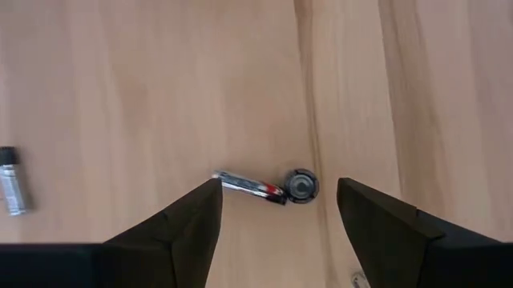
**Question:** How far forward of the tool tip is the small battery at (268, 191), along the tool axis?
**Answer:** 3.0 cm

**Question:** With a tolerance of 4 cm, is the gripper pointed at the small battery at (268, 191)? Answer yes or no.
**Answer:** yes

